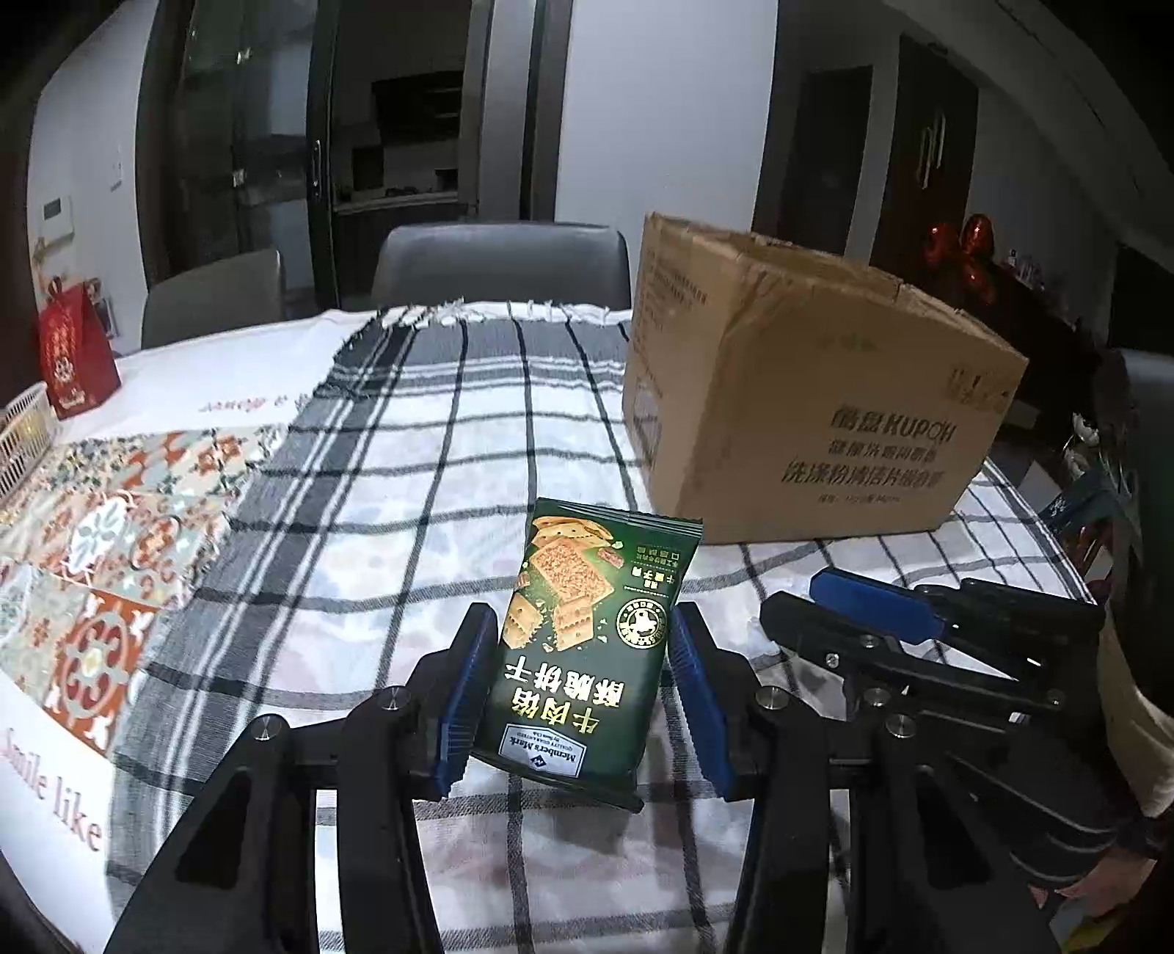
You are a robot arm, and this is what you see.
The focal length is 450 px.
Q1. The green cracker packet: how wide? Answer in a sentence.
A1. The breadth of the green cracker packet is about 4 cm.

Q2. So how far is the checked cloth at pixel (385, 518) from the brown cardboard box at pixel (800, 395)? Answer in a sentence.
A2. The distance of the checked cloth at pixel (385, 518) from the brown cardboard box at pixel (800, 395) is about 23 cm.

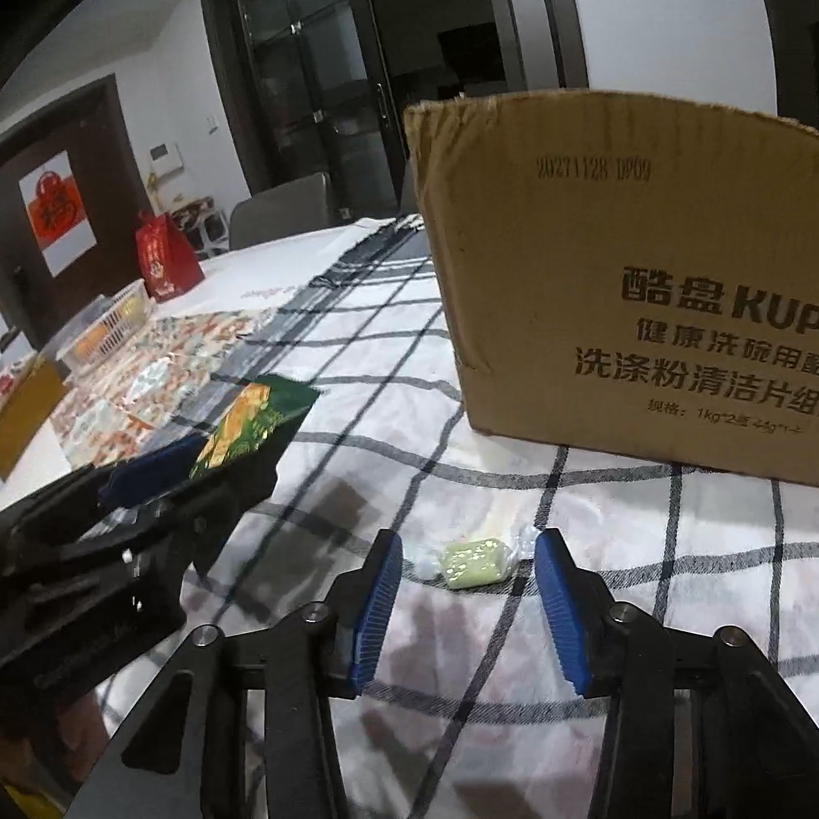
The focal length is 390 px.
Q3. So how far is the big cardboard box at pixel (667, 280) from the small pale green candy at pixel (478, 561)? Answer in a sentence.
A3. The distance of the big cardboard box at pixel (667, 280) from the small pale green candy at pixel (478, 561) is about 12 cm.

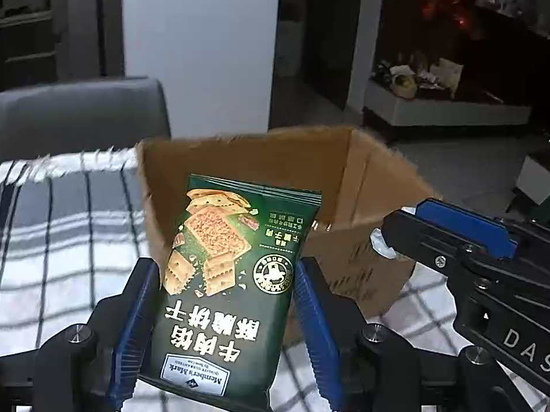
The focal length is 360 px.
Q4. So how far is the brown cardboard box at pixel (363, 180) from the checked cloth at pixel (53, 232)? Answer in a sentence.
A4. The distance of the brown cardboard box at pixel (363, 180) from the checked cloth at pixel (53, 232) is about 39 cm.

